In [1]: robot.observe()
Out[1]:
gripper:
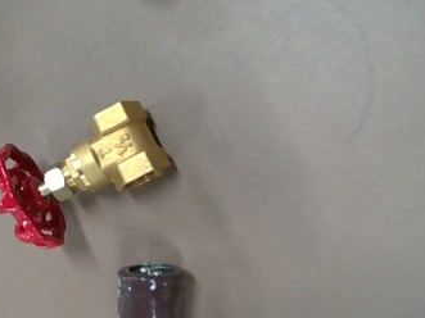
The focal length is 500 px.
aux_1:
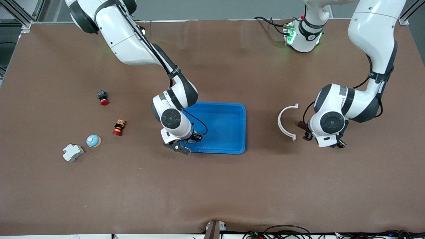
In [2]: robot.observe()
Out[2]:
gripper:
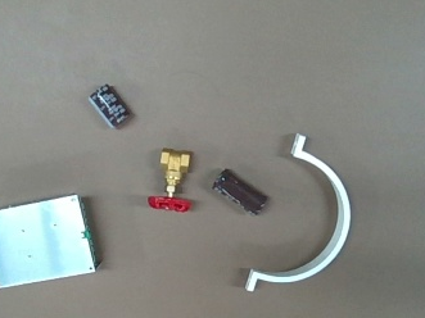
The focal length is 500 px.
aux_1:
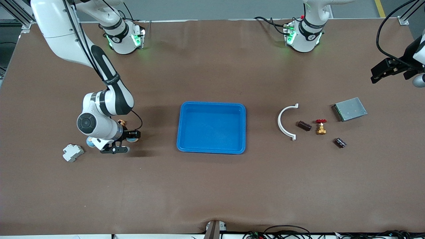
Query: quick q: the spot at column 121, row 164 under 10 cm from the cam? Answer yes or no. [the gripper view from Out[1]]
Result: no
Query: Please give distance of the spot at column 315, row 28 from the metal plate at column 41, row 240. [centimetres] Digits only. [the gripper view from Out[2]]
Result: 41.0
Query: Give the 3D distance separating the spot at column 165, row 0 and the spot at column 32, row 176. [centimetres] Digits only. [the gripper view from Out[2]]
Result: 27.0
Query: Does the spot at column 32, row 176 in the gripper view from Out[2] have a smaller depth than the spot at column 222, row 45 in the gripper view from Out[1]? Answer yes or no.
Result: no
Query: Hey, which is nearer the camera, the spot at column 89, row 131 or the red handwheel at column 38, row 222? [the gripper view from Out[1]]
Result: red handwheel at column 38, row 222
